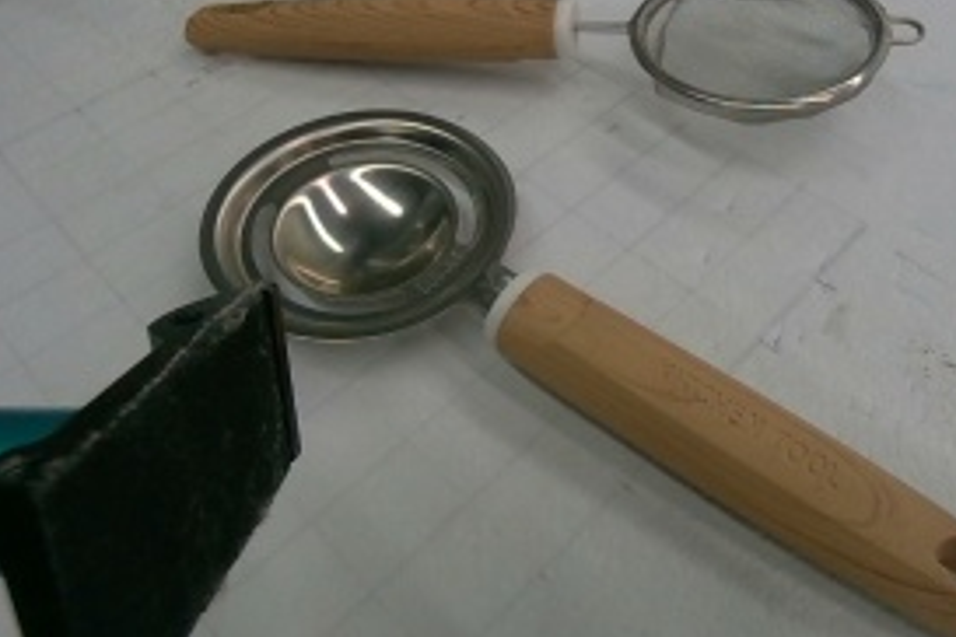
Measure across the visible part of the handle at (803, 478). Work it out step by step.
Physical size ≈ 2.0 cm
Endpoints: (768, 534), (828, 440)
Size in pixels = √((828 − 768)² + (534 − 440)²) = 112 px
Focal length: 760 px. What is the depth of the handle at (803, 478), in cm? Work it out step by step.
Distance from the camera = focal length × physical size / size in pixels = 760 × 2.0 / 112 = 13.6 cm
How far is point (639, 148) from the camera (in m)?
0.21
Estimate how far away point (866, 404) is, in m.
0.16
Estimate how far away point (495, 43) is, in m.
0.21
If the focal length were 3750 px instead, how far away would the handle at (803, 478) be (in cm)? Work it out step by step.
Distance from the camera = focal length × physical size / size in pixels = 3750 × 2.0 / 112 = 67.0 cm
